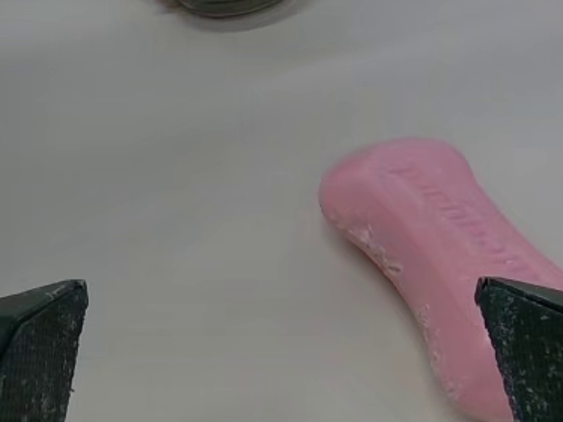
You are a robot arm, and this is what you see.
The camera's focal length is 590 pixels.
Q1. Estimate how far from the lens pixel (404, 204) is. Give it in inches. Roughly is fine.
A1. The camera is 7 in from pixel (404, 204).

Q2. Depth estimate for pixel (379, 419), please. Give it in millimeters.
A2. Looks like 140 mm.

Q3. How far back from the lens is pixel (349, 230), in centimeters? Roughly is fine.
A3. That's 18 cm.

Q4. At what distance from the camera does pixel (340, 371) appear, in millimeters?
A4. Looks like 151 mm.

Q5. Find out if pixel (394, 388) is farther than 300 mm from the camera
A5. no

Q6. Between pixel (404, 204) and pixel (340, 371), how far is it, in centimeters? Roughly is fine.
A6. Estimated: 5 cm.

